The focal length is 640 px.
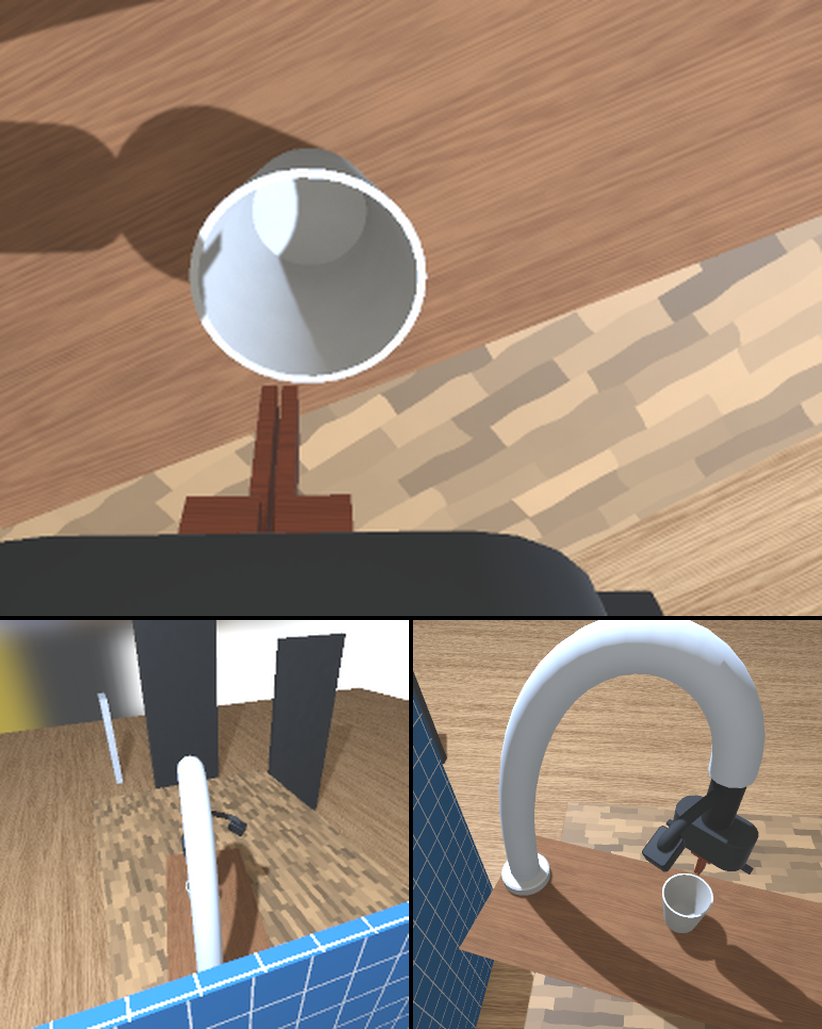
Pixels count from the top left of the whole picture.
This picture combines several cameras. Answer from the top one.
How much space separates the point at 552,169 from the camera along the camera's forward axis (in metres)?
0.30

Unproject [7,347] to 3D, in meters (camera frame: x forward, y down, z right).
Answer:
(0.308, 0.021, -0.208)

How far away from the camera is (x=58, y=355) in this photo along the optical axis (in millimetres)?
314

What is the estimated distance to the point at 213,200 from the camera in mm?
289

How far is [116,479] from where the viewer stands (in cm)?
35.5

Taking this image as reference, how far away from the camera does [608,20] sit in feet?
0.91

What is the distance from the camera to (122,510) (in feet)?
1.20

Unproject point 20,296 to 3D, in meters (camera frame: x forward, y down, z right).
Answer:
(0.296, -0.006, -0.193)

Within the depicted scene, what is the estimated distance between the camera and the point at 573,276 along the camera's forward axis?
0.33m

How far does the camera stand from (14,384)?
0.32 metres

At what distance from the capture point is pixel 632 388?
0.37 m
